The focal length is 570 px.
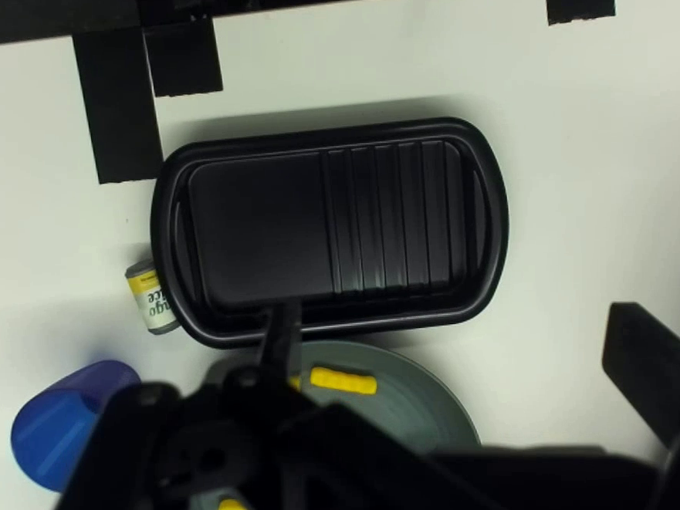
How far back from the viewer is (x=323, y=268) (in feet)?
1.47

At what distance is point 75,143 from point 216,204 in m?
0.11

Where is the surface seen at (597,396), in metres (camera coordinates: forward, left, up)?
(0.483, -0.219, -0.120)

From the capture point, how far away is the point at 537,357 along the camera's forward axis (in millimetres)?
473

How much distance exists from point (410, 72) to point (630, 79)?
169mm

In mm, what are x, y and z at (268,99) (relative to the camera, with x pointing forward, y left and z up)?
(425, 53, 118)

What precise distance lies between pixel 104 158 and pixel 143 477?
387 mm

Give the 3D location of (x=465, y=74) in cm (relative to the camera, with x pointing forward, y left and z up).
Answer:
(42.6, -9.4, 13.7)

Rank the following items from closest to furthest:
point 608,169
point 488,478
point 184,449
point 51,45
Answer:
point 488,478, point 184,449, point 51,45, point 608,169

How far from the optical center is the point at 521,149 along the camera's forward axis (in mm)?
438

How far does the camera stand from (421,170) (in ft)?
1.43

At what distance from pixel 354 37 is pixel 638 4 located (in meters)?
0.21

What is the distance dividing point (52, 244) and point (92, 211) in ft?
0.14

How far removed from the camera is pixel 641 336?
13.9 centimetres

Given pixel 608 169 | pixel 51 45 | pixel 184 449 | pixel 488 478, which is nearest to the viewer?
pixel 488 478

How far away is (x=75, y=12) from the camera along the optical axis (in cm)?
111.8

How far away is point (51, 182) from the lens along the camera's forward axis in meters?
0.43

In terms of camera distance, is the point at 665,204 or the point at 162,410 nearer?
the point at 162,410

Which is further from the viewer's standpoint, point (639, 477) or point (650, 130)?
point (650, 130)

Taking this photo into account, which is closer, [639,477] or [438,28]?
[639,477]

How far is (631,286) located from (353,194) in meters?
0.24

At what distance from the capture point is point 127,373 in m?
0.45

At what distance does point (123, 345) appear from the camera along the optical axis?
45.9 centimetres
